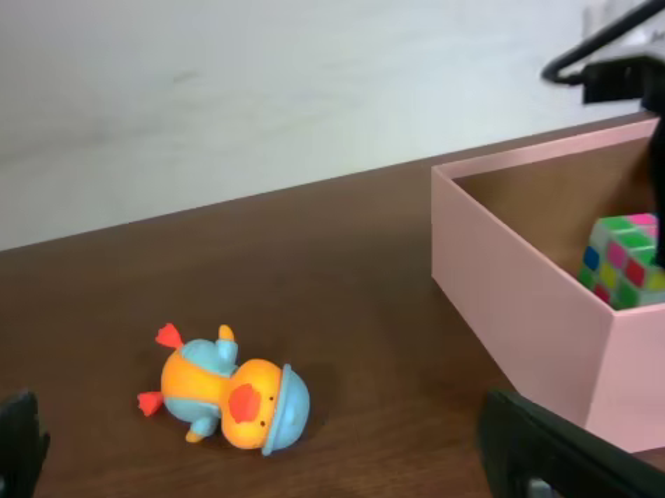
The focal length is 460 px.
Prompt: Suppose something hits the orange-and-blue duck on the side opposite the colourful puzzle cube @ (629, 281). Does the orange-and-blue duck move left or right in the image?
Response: right

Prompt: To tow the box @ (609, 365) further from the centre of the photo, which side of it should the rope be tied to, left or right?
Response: right

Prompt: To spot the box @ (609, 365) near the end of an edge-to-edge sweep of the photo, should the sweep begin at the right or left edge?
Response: left

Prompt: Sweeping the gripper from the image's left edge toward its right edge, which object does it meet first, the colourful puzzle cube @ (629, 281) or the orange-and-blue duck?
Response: the orange-and-blue duck

